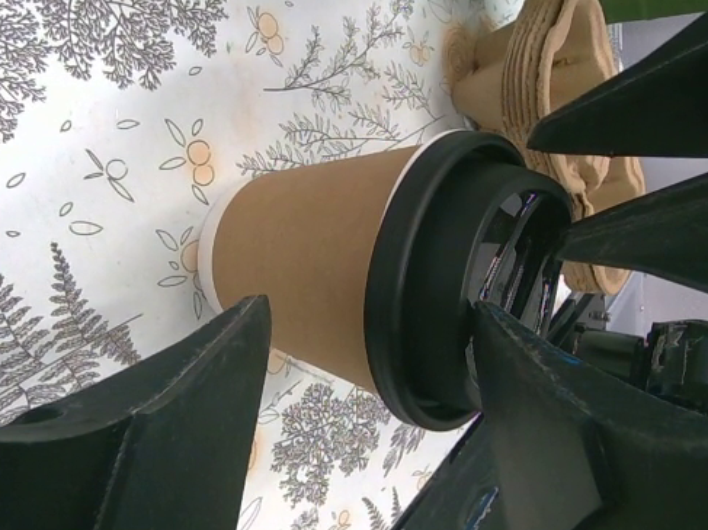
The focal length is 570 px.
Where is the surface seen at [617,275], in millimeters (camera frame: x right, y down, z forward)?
(187, 7, 398)

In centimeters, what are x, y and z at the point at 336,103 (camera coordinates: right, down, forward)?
(-0.8, -7.3, 25.7)

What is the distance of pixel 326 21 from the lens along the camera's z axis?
24.7 centimetres

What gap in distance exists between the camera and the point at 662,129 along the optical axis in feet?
0.599

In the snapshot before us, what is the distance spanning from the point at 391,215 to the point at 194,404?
0.227 ft

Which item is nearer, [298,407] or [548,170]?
[298,407]

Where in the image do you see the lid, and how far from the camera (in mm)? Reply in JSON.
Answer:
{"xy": [422, 283], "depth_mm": 139}

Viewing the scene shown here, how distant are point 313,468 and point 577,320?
0.362 m

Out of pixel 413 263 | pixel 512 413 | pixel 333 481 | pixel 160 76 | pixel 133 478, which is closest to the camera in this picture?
pixel 133 478

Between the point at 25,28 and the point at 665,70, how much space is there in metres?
0.184

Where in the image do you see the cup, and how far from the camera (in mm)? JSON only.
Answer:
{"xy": [307, 260], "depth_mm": 158}

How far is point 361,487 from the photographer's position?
0.299 m

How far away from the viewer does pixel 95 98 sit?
0.568 ft

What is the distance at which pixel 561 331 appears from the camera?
1.711 ft

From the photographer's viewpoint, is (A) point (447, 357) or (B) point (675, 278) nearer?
(A) point (447, 357)

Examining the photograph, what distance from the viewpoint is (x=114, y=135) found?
0.588ft

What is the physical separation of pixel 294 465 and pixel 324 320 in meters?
0.129

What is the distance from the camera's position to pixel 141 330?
7.62 inches

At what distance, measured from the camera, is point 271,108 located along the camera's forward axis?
228 mm
